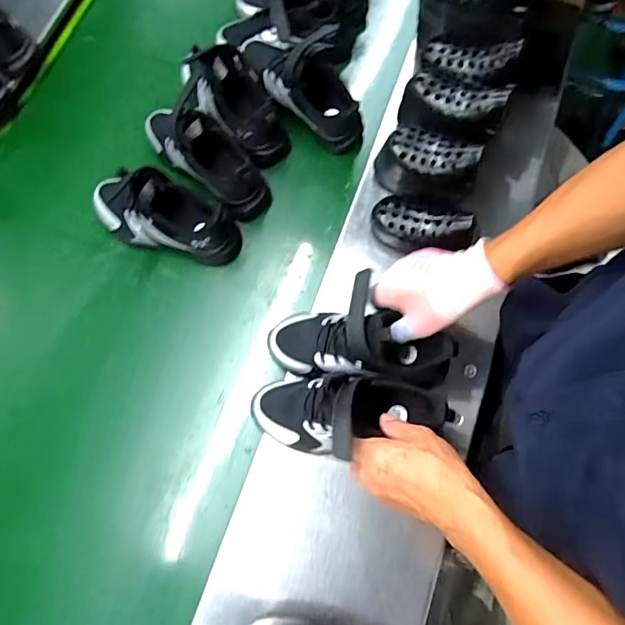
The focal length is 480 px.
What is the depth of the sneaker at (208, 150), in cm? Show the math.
Edges: (170, 109), (251, 221)
True size across the view ≈ 19.4 cm
Size in pixels = √((251 − 170)² + (221 − 109)²) = 138 px
Depth = focal length × true size / size in pixels = 480 × 19.4 / 138 = 67.5 cm
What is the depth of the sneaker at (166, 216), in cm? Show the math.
Edges: (100, 182), (234, 259)
True size across the view ≈ 20.8 cm
Size in pixels = √((234 − 100)² + (259 − 182)²) = 155 px
Depth = focal length × true size / size in pixels = 480 × 20.8 / 155 = 64.4 cm
